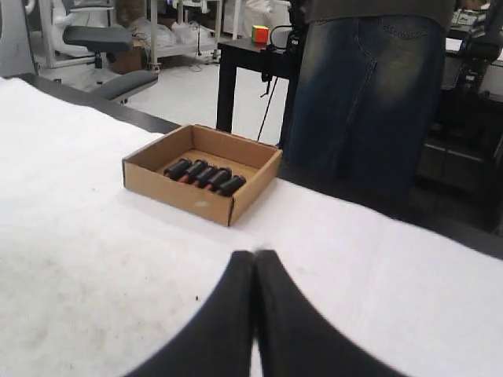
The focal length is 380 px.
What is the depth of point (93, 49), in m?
2.63
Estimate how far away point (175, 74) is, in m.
3.54
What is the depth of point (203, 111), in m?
2.79
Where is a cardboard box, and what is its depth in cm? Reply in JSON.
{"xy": [185, 192], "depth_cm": 44.9}
